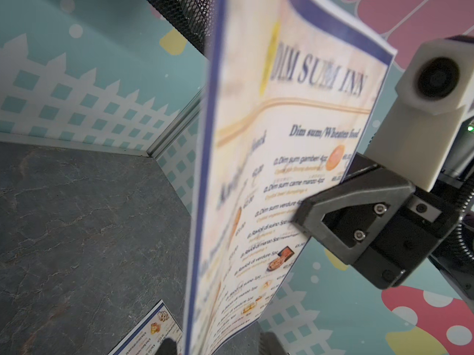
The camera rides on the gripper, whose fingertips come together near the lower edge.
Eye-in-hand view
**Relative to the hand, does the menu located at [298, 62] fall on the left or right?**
Right.

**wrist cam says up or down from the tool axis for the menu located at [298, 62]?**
Up.

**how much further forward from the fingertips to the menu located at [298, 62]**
Approximately 2.3 centimetres.

